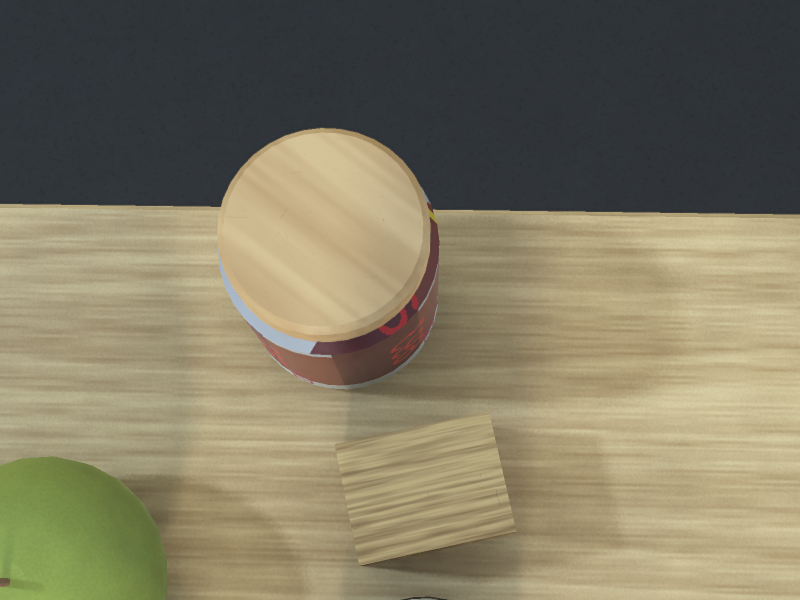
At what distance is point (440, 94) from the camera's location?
3.649 feet

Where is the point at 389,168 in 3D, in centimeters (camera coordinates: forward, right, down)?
(36.6, -0.3, -3.6)

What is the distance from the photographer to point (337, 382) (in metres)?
0.431

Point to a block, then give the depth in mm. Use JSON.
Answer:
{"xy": [424, 489], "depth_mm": 401}

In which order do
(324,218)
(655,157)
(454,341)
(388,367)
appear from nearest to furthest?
(324,218) → (388,367) → (454,341) → (655,157)

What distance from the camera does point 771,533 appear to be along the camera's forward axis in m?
0.439

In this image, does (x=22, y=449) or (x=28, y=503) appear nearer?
(x=28, y=503)

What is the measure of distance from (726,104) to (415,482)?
2.571 ft

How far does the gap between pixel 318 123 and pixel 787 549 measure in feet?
2.418

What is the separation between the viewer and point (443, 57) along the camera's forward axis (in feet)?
3.671

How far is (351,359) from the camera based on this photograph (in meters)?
0.388

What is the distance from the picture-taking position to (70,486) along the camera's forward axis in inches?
15.36

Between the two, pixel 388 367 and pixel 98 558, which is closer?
pixel 98 558

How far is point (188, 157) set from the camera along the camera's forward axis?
1106 millimetres

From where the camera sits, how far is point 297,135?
36.9cm

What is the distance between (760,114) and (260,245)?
82.6cm

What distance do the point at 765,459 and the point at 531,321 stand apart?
0.091 metres

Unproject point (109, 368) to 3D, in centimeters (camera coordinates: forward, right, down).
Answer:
(45.5, -10.0, 2.4)
